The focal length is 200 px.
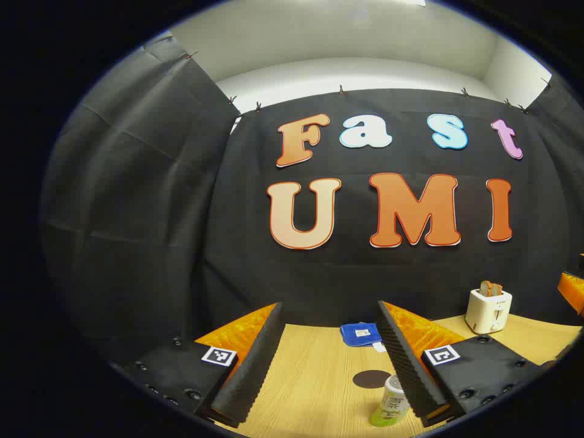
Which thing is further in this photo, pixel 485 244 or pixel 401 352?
pixel 485 244

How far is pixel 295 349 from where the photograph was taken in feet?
1.623

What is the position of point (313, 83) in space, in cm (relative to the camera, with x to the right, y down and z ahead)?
(10.0, -118.0, 113.9)

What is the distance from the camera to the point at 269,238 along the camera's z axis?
78.3 centimetres

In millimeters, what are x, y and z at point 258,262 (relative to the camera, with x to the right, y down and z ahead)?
(-141, 201, 777)

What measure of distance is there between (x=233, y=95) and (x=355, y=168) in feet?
4.593

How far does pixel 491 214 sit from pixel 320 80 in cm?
148.7

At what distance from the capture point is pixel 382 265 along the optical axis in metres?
0.605

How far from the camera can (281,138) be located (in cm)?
98.2

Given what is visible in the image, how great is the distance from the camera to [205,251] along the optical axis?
84.7 centimetres

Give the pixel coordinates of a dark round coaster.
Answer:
[371, 378]

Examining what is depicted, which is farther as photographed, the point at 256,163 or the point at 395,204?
the point at 256,163

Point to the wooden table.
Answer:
[316,383]

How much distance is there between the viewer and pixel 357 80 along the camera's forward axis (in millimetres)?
1003

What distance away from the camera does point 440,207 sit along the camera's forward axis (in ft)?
1.828

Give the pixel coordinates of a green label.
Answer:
[390,401]

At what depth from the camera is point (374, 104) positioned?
0.843 meters

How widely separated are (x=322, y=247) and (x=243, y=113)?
130.4 centimetres

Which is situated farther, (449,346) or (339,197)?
(339,197)

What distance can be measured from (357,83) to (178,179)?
1.302 m
